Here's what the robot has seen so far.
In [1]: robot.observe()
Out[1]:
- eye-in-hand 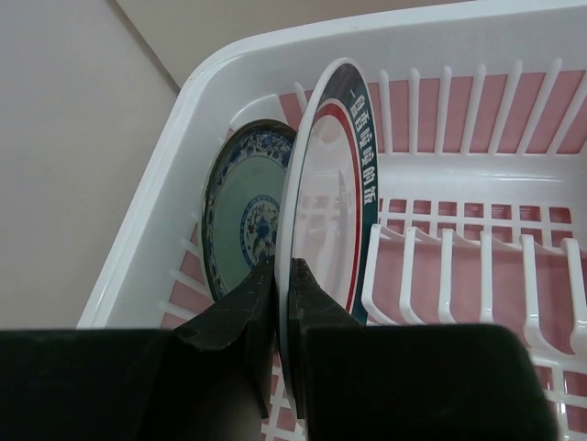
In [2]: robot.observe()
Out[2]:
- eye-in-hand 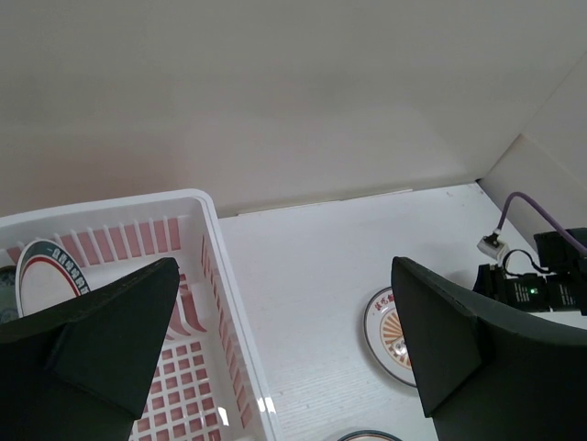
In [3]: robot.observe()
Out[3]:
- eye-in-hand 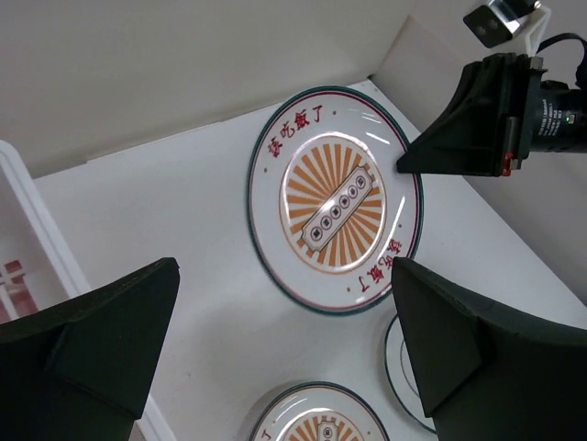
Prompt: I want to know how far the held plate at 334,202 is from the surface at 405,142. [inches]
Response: approx. 3.6 in

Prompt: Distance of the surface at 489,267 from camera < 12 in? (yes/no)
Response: no

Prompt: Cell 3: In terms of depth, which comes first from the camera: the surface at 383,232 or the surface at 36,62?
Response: the surface at 383,232

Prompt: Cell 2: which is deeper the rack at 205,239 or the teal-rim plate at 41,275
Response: the rack

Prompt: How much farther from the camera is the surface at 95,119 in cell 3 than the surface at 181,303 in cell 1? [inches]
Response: 9.9 in

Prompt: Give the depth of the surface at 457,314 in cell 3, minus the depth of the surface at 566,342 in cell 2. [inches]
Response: 1.3 in

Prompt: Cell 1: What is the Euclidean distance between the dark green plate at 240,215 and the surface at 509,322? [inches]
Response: approx. 7.5 in

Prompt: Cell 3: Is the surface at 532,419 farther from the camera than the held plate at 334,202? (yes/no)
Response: no

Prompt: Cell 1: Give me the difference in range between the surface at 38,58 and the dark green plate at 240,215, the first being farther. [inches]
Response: approx. 3.1 in

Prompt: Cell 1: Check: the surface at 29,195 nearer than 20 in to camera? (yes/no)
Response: yes

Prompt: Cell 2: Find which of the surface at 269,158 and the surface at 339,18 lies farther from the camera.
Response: the surface at 269,158

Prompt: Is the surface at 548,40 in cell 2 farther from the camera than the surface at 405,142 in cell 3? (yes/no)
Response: yes

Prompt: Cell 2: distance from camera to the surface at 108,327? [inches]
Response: approx. 3.8 in

